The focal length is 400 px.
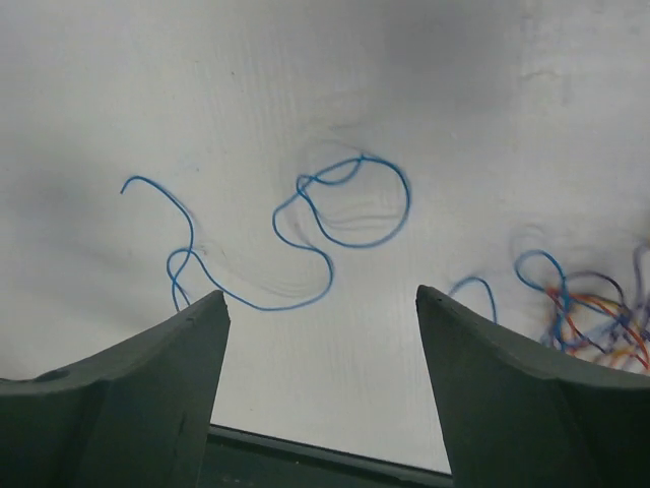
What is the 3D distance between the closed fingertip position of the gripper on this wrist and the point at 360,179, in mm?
116

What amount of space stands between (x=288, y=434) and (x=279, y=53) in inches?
14.16

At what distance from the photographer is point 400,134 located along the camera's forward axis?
0.227 m

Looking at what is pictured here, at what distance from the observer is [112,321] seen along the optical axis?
396 millimetres

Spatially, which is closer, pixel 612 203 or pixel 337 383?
pixel 612 203

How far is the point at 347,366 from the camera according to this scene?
0.333 metres

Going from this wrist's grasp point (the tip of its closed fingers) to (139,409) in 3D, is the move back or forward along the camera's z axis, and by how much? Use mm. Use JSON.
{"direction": "back", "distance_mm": 72}

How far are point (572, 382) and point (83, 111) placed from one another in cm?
32.4

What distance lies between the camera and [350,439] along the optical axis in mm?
387

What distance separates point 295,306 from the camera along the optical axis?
0.314m

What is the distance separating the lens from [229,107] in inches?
9.75

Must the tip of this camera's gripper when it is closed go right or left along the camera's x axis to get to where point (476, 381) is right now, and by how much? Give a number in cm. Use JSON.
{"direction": "right", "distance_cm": 3.7}

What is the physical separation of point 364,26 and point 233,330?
26.0 cm

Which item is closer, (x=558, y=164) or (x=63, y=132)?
(x=558, y=164)

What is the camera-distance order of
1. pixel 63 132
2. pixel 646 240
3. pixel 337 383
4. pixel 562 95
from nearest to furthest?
pixel 562 95
pixel 646 240
pixel 63 132
pixel 337 383

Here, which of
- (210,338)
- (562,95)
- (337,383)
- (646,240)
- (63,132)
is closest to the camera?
(210,338)

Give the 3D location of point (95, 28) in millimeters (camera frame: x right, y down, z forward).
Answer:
(-143, -136, 246)

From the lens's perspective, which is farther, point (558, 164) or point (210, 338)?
point (558, 164)

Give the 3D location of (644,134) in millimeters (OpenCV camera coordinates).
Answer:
(161, -56, 197)

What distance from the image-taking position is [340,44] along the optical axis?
0.214 m

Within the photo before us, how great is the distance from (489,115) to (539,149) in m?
0.034

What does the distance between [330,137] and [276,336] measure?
179 mm

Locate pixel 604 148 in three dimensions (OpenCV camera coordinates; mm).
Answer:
(146, -51, 204)

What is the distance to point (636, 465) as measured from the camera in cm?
5.0

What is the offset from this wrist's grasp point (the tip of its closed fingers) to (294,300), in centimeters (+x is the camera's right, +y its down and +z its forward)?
(-2.3, 2.5, 16.2)

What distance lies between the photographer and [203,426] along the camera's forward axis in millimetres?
117

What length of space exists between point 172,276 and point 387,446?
25.7 centimetres
